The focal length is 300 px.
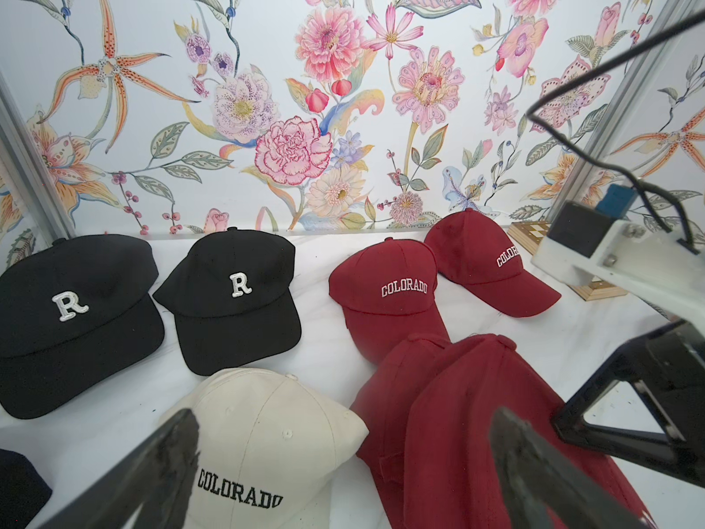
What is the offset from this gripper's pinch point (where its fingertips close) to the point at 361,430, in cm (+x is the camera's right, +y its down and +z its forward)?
(1.1, 10.2, 19.6)

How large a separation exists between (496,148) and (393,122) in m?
0.28

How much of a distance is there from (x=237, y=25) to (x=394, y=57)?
279 mm

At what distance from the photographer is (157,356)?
0.39 metres

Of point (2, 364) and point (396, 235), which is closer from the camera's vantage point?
point (2, 364)

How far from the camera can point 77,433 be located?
31.5 cm

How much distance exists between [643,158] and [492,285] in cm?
49.6

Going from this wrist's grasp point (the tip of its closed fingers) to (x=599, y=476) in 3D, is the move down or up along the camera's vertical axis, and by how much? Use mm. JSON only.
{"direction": "down", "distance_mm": 74}

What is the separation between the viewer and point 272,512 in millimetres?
251

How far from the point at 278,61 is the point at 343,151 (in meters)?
0.19

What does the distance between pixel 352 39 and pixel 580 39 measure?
491 mm

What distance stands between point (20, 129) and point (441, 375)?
68.9cm

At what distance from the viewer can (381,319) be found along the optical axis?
46.2 cm

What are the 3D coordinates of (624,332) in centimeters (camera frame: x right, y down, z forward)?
(49.7, 11.5, 55.7)

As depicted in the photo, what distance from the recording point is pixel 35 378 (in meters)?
0.33

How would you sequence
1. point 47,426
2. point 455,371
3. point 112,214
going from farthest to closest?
point 112,214
point 47,426
point 455,371

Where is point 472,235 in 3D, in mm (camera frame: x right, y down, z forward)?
(232, -54, 581)

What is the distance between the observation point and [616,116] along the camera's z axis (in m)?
0.72

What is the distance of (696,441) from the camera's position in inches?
5.00

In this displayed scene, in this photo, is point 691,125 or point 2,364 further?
point 691,125

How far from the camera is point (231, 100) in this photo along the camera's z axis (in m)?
0.52

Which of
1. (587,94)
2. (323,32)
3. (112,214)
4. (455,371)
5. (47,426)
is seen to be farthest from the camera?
(587,94)

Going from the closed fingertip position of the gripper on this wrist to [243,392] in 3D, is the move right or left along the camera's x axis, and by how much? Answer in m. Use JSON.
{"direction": "left", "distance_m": 0.103}

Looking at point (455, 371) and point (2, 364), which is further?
point (2, 364)

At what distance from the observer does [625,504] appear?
18.3cm

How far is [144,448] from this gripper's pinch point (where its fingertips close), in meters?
0.06

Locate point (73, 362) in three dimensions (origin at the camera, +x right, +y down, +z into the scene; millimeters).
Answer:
(-335, 109, 349)
